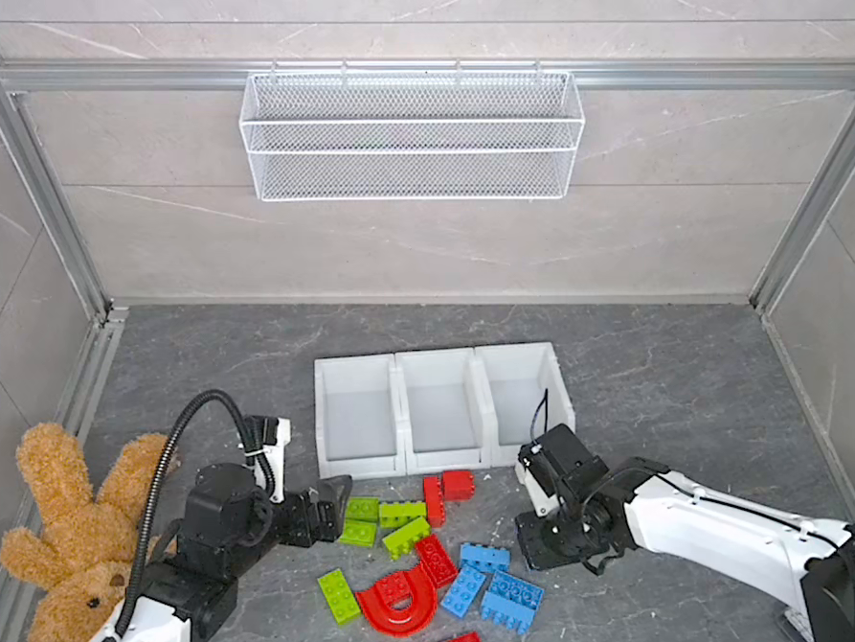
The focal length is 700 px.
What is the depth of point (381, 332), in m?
1.19
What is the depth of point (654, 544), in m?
0.63
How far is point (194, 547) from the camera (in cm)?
64.5
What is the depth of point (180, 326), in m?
1.21
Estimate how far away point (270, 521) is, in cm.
67.5
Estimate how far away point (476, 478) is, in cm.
101.3
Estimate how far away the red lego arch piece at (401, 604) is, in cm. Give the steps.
Edge pixels: (375, 630), (427, 578)
Actual size ~ 9.0 cm
Apparent size = sqrt((427 - 375)**2 + (630 - 578)**2) = 74 px
Depth = focal length * actual size / apparent size = 700 * 9.0 / 74 = 85.1 cm
